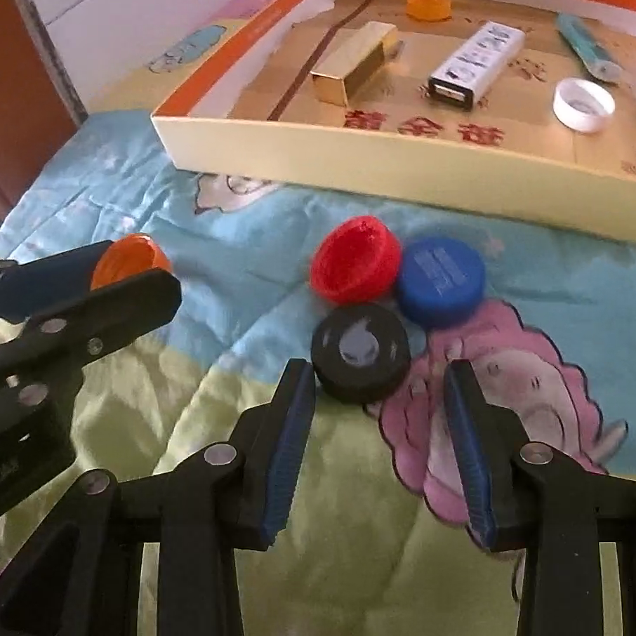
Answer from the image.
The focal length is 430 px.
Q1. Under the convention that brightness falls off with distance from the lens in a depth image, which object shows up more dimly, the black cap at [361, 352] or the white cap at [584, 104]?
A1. the white cap

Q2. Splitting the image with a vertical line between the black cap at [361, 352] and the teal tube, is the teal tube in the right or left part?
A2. right

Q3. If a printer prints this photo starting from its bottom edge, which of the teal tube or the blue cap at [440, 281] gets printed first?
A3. the blue cap

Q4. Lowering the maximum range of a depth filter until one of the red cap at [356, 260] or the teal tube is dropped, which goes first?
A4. the teal tube

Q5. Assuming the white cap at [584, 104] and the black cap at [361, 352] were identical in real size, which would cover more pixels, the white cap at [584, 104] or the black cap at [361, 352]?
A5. the black cap

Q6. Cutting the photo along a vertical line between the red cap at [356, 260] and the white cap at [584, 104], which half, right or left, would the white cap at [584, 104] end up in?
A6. right

